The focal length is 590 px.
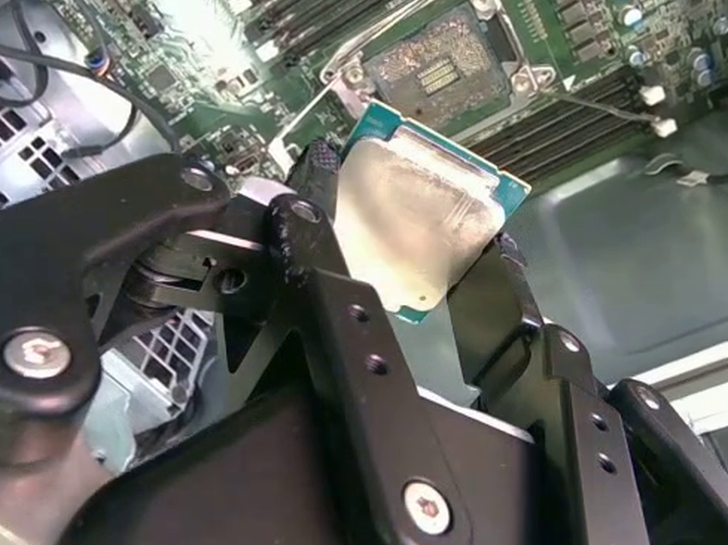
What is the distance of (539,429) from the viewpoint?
96mm

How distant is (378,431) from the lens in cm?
6.9

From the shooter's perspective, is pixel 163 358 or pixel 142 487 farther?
pixel 163 358

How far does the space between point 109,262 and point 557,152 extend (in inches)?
11.03

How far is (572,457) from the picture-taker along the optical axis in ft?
0.273

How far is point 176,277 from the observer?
10.2 centimetres

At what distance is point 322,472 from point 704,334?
199 mm

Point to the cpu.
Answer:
[417,206]

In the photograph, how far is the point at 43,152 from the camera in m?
0.324

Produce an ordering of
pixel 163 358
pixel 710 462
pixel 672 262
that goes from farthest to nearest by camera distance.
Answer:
pixel 163 358 → pixel 672 262 → pixel 710 462

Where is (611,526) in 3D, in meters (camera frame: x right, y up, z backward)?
(0.031, -0.032, -0.074)

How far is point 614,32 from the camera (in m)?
0.279

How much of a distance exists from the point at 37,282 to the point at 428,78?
0.255m

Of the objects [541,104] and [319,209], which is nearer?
[319,209]

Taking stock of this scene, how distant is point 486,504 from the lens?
0.251 feet

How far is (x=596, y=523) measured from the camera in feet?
0.239

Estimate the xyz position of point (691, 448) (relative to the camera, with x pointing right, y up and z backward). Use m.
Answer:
(0.056, -0.030, -0.101)

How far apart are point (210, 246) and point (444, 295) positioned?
7.4 centimetres
